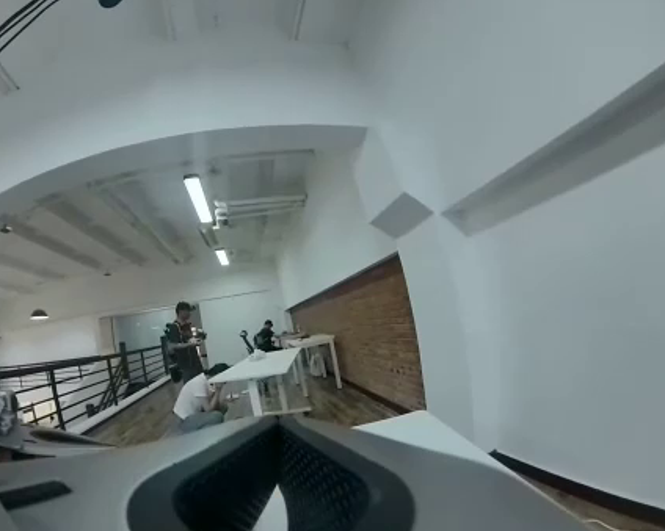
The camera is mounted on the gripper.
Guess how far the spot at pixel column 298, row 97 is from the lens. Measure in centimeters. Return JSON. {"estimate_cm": 126.0}
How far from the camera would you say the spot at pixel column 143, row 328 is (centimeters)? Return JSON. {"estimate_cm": 428.6}
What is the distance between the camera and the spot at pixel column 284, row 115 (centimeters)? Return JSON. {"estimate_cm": 119.3}
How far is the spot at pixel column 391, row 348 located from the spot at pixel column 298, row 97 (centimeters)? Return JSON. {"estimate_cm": 199.4}
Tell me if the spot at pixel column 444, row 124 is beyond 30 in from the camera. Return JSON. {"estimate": true}
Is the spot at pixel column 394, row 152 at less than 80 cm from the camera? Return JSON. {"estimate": false}
